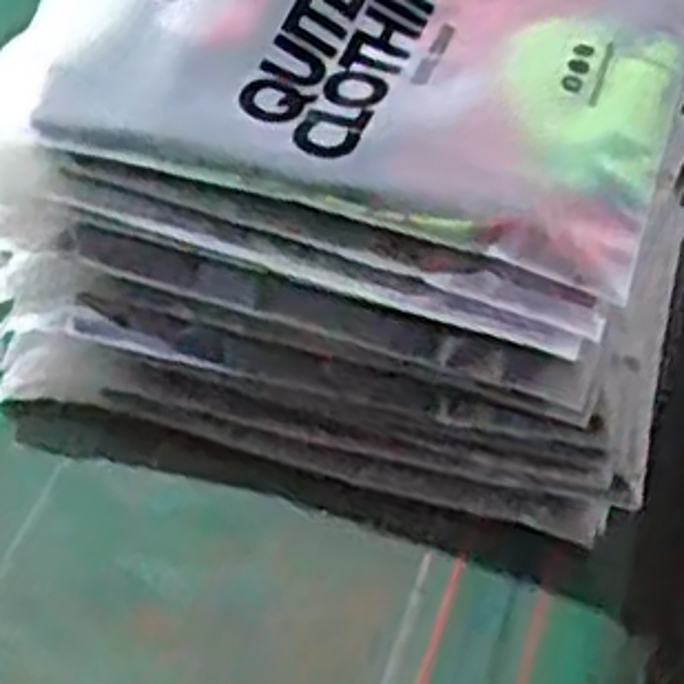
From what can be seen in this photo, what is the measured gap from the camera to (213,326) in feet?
2.193

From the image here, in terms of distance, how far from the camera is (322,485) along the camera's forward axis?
28.15 inches

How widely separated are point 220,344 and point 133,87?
138 millimetres

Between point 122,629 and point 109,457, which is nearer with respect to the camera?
point 122,629

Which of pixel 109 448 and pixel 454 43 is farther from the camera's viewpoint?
pixel 109 448

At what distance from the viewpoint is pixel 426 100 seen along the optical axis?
0.625 meters

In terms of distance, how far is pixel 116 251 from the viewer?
655 mm

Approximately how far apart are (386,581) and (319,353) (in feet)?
0.440

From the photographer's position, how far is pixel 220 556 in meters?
0.707

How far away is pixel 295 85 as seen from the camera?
0.636 m

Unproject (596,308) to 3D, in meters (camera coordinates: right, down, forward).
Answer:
(0.111, -0.015, 0.581)

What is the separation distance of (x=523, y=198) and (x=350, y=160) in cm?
8.0

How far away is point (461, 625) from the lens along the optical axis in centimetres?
67.8

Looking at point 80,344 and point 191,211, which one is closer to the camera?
point 191,211

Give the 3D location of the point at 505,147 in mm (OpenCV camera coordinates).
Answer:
(74, -88, 597)

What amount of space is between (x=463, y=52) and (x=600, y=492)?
232mm

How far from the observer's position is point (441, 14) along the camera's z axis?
2.241ft

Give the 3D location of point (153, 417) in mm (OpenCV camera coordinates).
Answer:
(-105, 42, 729)

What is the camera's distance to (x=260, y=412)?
70.1 cm

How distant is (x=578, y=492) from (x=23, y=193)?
32.0 cm

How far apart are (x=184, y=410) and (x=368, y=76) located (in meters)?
0.208
